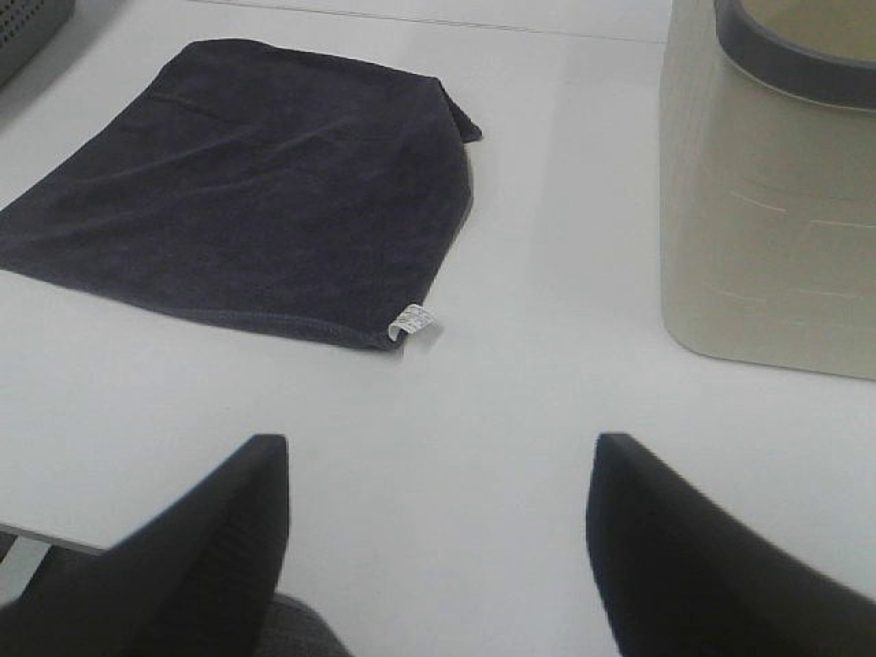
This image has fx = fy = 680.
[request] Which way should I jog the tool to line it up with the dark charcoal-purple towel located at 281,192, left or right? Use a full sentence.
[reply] The side of the gripper that the dark charcoal-purple towel located at 281,192 is on is the left.
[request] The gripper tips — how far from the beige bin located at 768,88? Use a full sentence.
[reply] From the end effector fingertips to the beige bin located at 768,88 it is 0.233 metres.
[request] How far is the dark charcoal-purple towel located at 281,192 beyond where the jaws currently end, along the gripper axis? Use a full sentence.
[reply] The forward distance from the fingertips along the tool axis to the dark charcoal-purple towel located at 281,192 is 0.420 metres.
